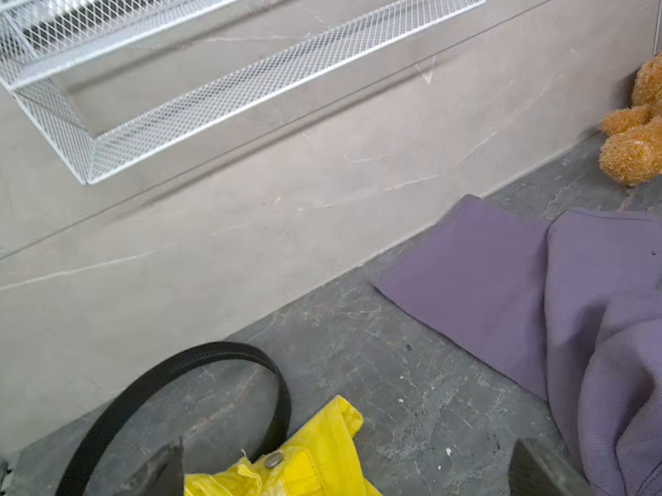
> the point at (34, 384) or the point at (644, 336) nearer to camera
Looks like the point at (644, 336).
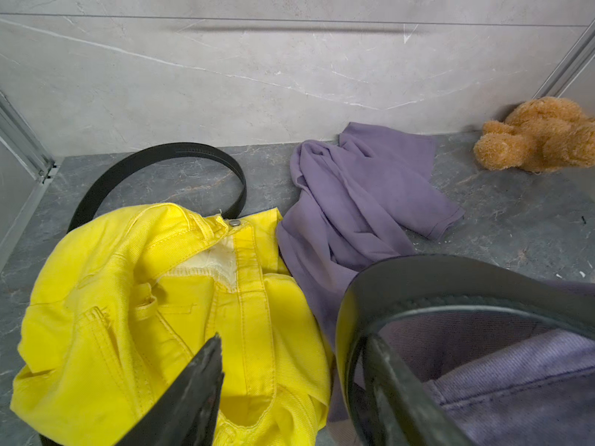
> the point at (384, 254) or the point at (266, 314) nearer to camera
Looks like the point at (266, 314).
